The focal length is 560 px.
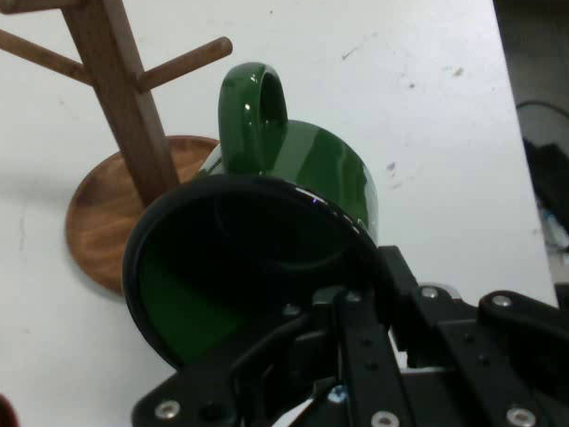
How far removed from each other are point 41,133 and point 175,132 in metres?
0.114

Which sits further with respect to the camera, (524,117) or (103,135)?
(524,117)

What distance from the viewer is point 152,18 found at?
1.893ft

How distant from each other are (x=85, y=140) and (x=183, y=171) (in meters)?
0.119

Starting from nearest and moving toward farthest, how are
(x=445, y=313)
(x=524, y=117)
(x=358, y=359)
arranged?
1. (x=358, y=359)
2. (x=445, y=313)
3. (x=524, y=117)

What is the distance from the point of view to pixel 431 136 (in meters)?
0.477

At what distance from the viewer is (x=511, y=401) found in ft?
0.318

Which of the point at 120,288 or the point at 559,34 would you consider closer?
the point at 120,288

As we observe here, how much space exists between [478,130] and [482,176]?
4.9cm

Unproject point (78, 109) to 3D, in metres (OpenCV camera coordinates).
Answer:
(-0.182, -0.092, 0.504)

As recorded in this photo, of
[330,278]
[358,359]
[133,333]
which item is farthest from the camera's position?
[133,333]

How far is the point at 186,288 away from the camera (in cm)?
21.6

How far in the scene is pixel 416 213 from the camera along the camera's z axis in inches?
17.08

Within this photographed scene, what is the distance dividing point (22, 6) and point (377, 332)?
0.591 ft

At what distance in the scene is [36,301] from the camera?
0.395m

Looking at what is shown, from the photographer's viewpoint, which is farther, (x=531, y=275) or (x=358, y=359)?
(x=531, y=275)

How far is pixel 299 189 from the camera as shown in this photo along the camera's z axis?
0.160 meters

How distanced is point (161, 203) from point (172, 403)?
2.87 inches

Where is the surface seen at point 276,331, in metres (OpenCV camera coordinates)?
(-0.002, 0.029, 0.138)

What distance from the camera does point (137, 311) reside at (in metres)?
0.191

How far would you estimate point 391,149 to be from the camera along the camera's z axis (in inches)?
18.52

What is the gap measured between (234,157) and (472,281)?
0.937 ft

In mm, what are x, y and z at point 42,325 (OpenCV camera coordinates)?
(-162, 75, 382)
